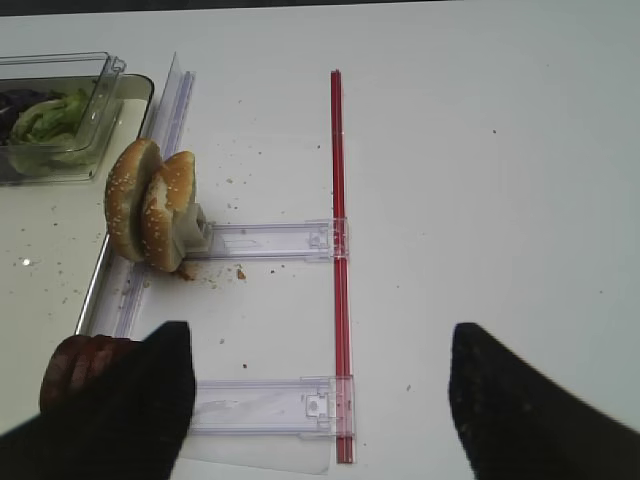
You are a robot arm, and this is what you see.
The camera sees the spot at pixel x=245, y=433 at a depth of 31 cm.
The straight-line distance between the spot at pixel x=302, y=108 and the spot at pixel x=245, y=433 is 30 cm.
The camera is separated from the spot at pixel x=408, y=246 by 38 cm.
Subtracting the depth of the spot at pixel x=453, y=275 from that of the spot at pixel x=238, y=153 gives 8 cm.
